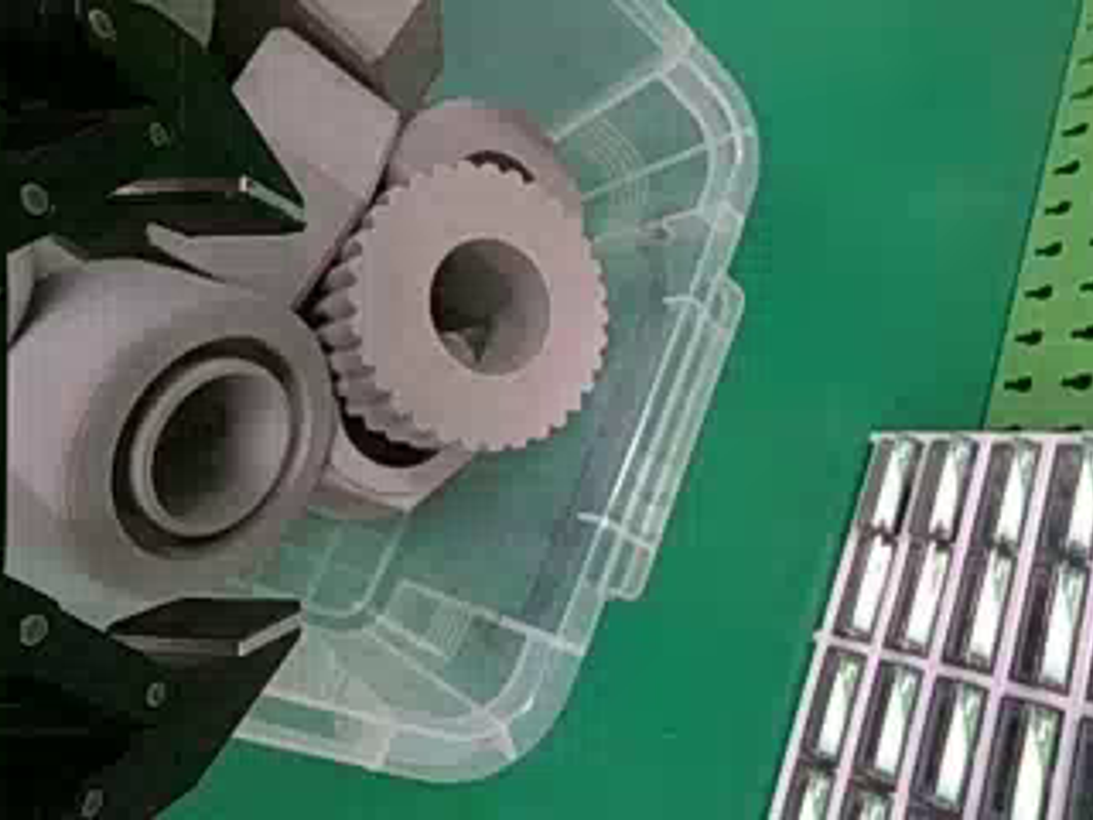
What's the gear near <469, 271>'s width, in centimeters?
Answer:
11.1 cm
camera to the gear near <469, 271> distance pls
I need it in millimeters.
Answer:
301 mm
